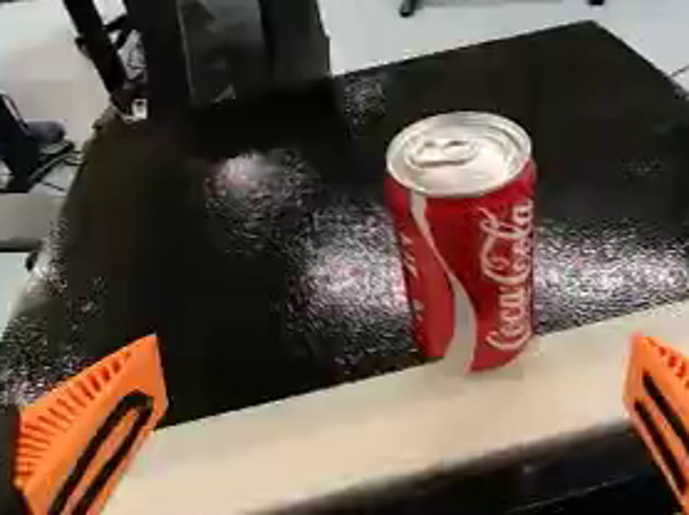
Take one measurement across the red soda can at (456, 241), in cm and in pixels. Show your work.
True span ≈ 5.3 cm
Edge pixels: (397, 241), (534, 241)
Span in the image = 534 - 397 = 137 px
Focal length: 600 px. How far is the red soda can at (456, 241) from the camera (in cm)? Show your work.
Depth = focal length × true span / span in the image = 600 × 5.3 / 137 = 23.2 cm
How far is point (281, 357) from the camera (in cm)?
30.3
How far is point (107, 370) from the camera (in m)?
0.156
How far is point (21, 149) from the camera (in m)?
2.026
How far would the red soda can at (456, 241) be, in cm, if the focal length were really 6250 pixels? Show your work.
Depth = focal length × true span / span in the image = 6250 × 5.3 / 137 = 241.8 cm
